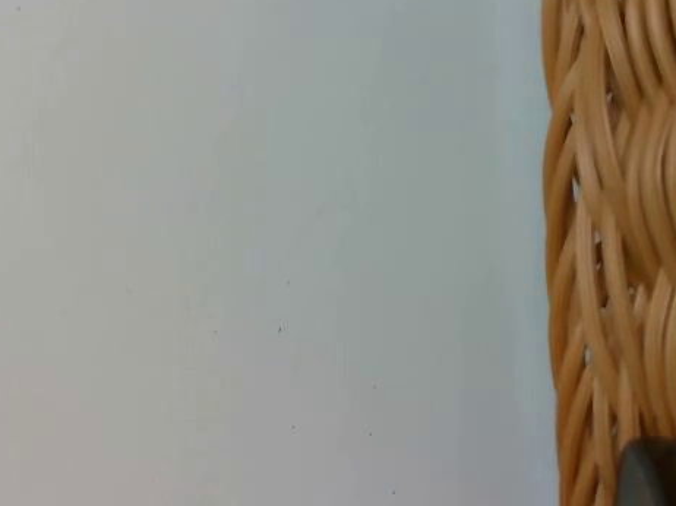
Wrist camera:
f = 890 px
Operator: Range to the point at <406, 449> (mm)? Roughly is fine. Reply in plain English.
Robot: The scene depth at the point at <406, 449> is 311 millimeters.
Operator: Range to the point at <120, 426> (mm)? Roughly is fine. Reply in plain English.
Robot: The scene depth at the point at <120, 426> is 270 millimeters.
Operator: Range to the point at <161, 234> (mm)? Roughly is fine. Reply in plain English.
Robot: The scene depth at the point at <161, 234> is 283 millimeters.
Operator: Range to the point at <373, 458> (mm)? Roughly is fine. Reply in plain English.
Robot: The scene depth at the point at <373, 458> is 305 millimeters.
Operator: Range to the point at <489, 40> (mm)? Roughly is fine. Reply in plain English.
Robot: The scene depth at the point at <489, 40> is 352 millimeters.
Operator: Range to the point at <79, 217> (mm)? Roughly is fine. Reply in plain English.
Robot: The scene depth at the point at <79, 217> is 273 millimeters.
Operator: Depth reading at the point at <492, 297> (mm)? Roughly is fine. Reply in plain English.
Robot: The point at <492, 297> has a depth from the camera of 335 millimeters.
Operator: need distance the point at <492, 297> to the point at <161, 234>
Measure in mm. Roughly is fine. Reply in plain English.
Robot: In the real scene, the point at <492, 297> and the point at <161, 234> are separated by 126 millimeters, point to point.
